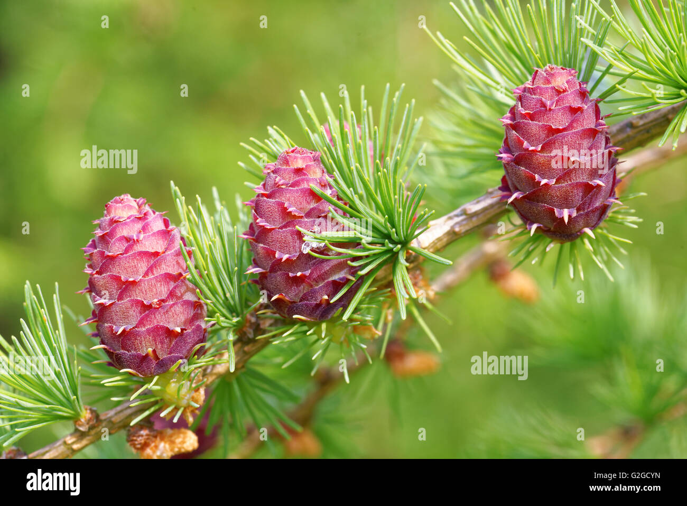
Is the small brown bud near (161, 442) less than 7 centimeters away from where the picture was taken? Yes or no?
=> no
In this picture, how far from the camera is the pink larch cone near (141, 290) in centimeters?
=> 11.7
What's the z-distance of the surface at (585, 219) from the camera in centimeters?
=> 11.9
